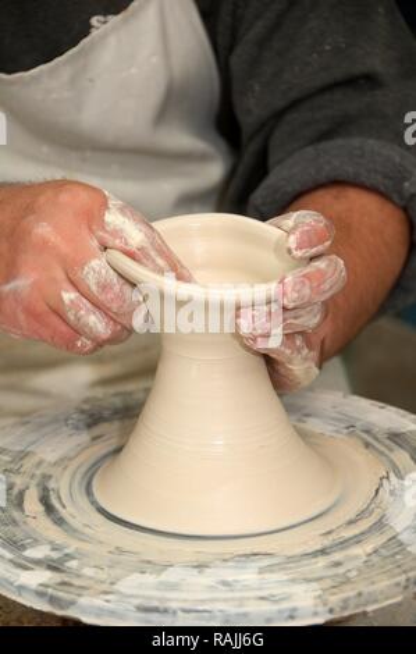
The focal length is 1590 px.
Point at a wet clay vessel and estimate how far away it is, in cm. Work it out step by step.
Position in the image: (216, 404)
Edge pixels: (210, 214), (219, 535)
Size in pixels = sqrt((219 - 210)^2 + (535 - 214)^2) = 321 px
Real size: about 23.0 cm
Distance from the camera = focal length * real size / size in pixels = 1590 * 23.0 / 321 = 113.9 cm
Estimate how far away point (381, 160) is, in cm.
137.3
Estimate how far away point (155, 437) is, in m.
1.156
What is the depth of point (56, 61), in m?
1.381
